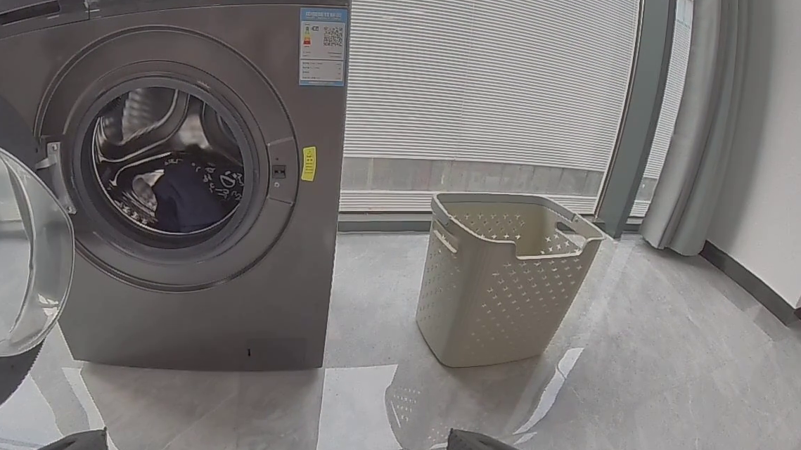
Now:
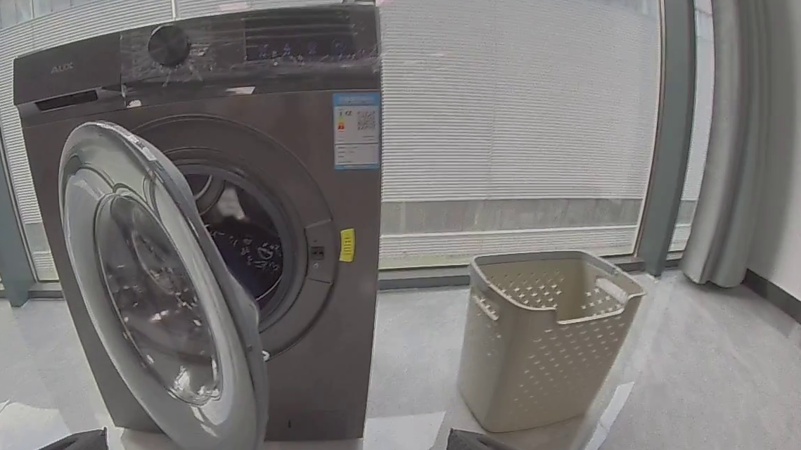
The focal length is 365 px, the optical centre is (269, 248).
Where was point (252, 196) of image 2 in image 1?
[213, 111]
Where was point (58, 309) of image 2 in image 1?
[19, 249]
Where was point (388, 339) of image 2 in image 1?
[348, 278]
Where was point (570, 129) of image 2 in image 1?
[540, 85]
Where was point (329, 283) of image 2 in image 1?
[290, 203]
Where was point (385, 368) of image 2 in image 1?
[346, 303]
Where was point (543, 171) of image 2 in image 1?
[511, 123]
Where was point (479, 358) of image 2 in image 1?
[438, 293]
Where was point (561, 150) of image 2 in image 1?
[529, 105]
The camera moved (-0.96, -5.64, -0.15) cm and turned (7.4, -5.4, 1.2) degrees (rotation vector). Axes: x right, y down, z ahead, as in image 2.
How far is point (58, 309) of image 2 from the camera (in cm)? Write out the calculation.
In image 1: (19, 249)
Lens distortion: too large to triangulate
Estimated depth: about 138.0 cm
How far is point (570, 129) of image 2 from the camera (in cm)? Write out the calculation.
In image 1: (540, 85)
Lens distortion: too large to triangulate
Estimated depth: about 113.6 cm
